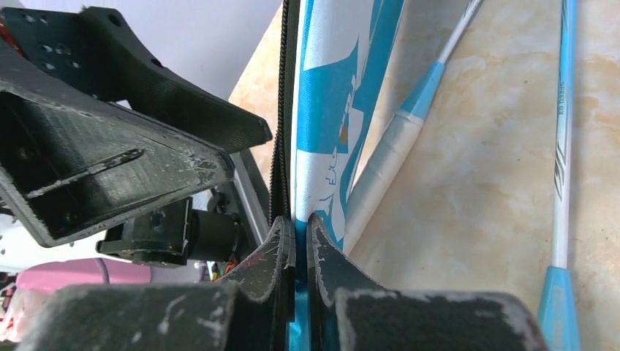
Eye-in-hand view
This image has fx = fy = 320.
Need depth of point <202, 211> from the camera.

I'd estimate 38.7 centimeters.

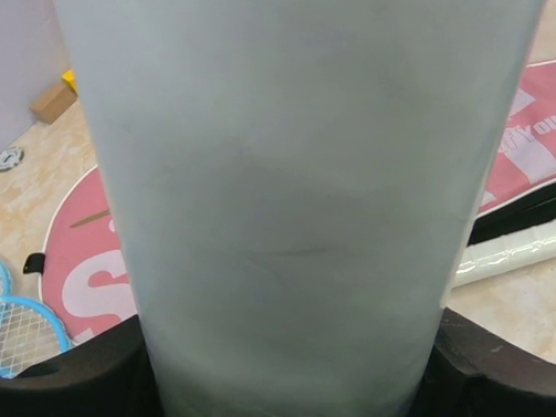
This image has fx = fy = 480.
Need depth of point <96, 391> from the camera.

I'd estimate 7.1 centimeters.

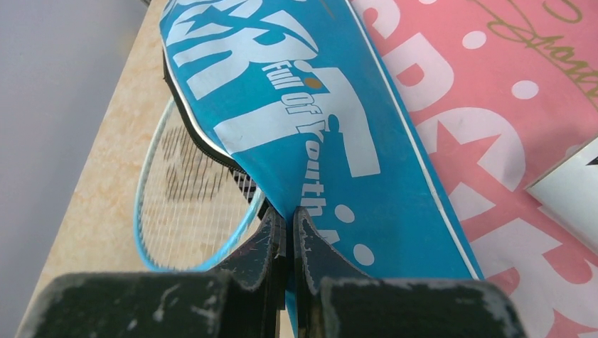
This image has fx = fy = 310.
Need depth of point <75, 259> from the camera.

I'd estimate 46.5 centimeters.

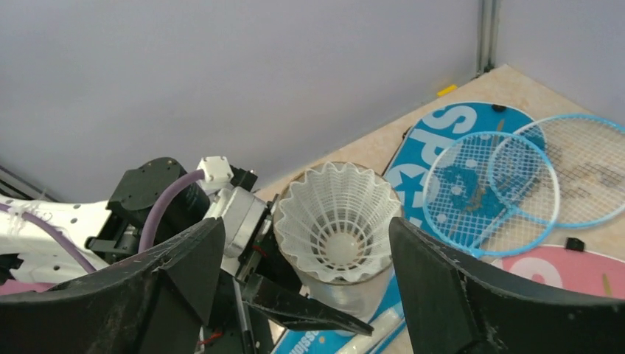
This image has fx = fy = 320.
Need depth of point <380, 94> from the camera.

I'd estimate 75.6 centimeters.

